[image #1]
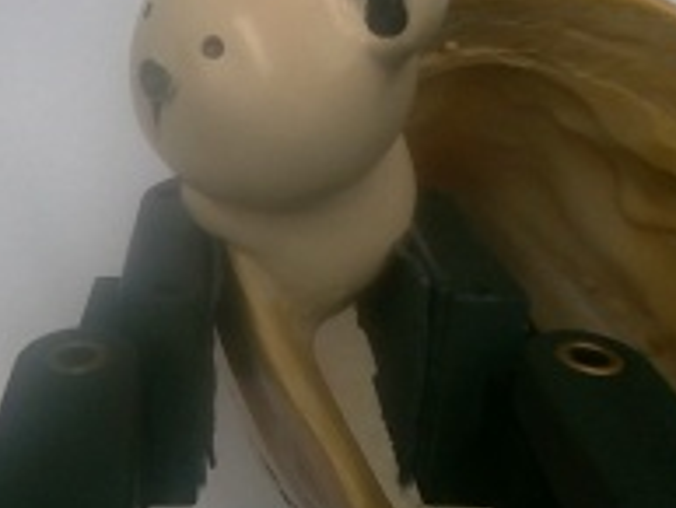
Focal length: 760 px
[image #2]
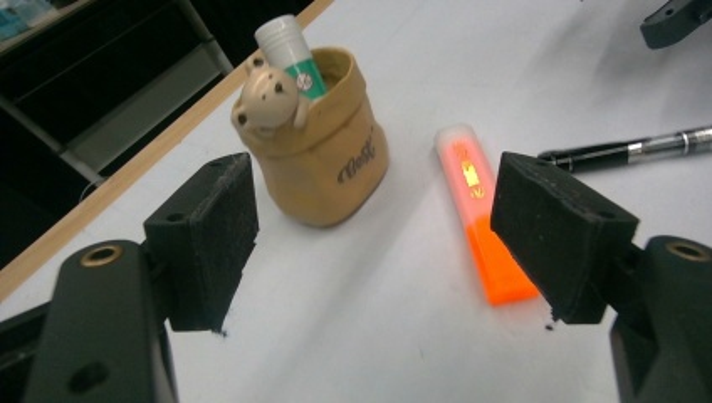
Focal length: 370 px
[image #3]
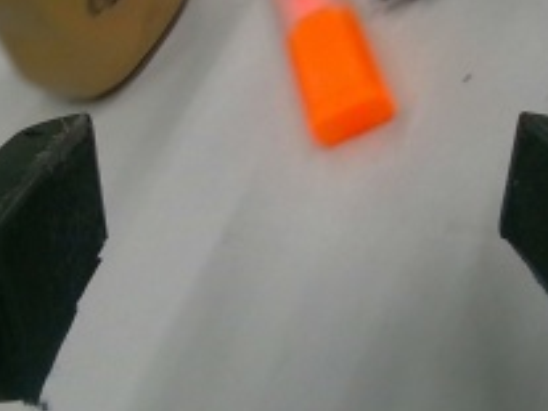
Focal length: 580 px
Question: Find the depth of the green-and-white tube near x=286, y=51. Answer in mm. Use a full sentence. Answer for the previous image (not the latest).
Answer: Relative to the camera, the green-and-white tube near x=286, y=51 sits at a depth of 202 millimeters.

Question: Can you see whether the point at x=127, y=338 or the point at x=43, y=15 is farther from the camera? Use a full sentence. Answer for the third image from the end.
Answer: For the point at x=127, y=338 versus the point at x=43, y=15, the deeper object is the point at x=43, y=15.

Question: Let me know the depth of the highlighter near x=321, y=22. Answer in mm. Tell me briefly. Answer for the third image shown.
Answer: The highlighter near x=321, y=22 is at a depth of 172 millimeters.

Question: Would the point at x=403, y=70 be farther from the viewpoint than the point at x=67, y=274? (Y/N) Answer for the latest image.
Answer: Y.

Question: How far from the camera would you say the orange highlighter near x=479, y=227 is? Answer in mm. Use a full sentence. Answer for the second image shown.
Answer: The camera depth at the orange highlighter near x=479, y=227 is 178 millimeters.

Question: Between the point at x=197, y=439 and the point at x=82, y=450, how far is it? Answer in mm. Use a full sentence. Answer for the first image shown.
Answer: The estimated distance from the point at x=197, y=439 to the point at x=82, y=450 is 18 millimeters.

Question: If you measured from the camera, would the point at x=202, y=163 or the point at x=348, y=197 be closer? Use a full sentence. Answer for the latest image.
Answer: Between the point at x=202, y=163 and the point at x=348, y=197, the lens is nearest to the point at x=348, y=197.

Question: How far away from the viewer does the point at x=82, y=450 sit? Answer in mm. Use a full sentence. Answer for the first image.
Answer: The estimated depth of the point at x=82, y=450 from the camera is 59 millimeters.

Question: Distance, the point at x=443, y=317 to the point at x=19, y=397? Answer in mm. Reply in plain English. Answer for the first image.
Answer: Straight-line distance, the point at x=443, y=317 to the point at x=19, y=397: 40 millimeters.

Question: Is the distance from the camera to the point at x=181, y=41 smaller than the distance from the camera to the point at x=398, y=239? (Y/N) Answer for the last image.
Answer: N.

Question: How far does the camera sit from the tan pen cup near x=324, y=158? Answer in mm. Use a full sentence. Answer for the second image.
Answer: The distance between the lens and the tan pen cup near x=324, y=158 is 195 millimeters.

